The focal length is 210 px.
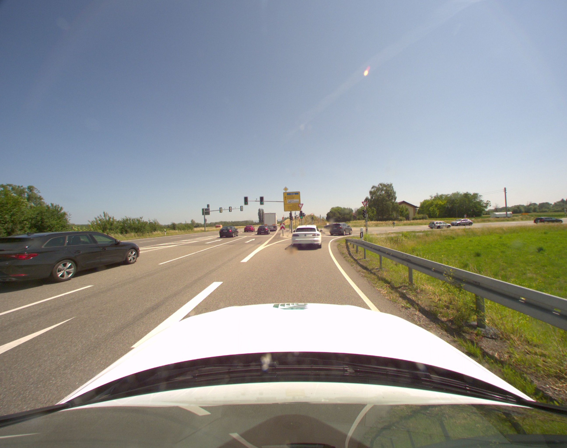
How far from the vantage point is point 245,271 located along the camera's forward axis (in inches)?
272

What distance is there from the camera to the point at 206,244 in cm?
1732

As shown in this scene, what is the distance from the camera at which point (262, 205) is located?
110 ft

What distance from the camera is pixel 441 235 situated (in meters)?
29.6

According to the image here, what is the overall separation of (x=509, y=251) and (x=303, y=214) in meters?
21.6

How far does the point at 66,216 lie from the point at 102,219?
789cm

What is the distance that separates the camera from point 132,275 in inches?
267

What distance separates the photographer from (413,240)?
2377 centimetres

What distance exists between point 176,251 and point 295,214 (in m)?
33.9

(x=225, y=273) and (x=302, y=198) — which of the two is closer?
(x=225, y=273)

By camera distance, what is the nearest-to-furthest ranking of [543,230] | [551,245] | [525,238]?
[551,245] < [525,238] < [543,230]

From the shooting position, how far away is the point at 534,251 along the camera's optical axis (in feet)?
59.2

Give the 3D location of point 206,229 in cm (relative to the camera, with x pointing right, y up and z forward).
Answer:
(-2217, -183, 5807)

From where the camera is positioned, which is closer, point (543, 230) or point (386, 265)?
point (386, 265)

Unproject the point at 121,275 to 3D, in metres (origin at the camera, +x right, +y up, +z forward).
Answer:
(-5.46, -1.69, 6.96)

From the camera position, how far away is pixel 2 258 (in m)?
4.91

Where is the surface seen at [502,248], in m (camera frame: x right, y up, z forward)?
(20.06, -2.40, 19.79)

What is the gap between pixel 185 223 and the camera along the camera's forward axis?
1997 inches

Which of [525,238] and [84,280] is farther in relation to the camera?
[525,238]

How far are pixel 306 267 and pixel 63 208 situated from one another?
86.4ft

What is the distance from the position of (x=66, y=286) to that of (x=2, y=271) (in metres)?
1.17

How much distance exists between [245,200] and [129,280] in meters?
27.8

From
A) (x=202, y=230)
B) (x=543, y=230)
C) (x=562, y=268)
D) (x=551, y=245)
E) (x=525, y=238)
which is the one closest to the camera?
(x=562, y=268)
